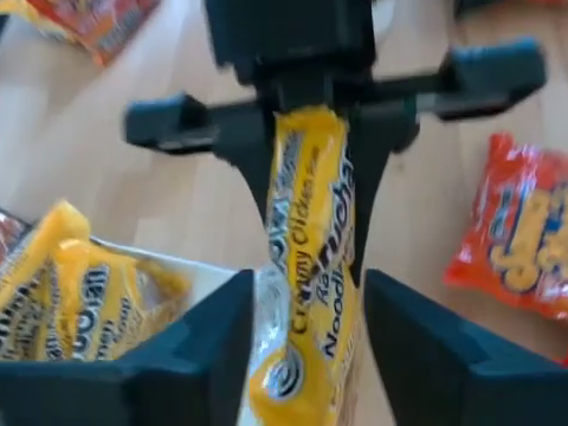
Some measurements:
1. Compute the depth of the spot at pixel column 323, row 272 in camera coordinates. Report lengths in meters. Roughly is fine. Return JSON.
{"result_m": 0.14}
2. depth check: the spot at pixel column 270, row 82 beyond the spot at pixel column 70, row 182? Return JSON.
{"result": false}
3. Tell me the distance from the viewpoint to the spot at pixel column 109, row 278. Report lengths in meters. Roughly is fine. Return JSON.
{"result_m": 0.22}
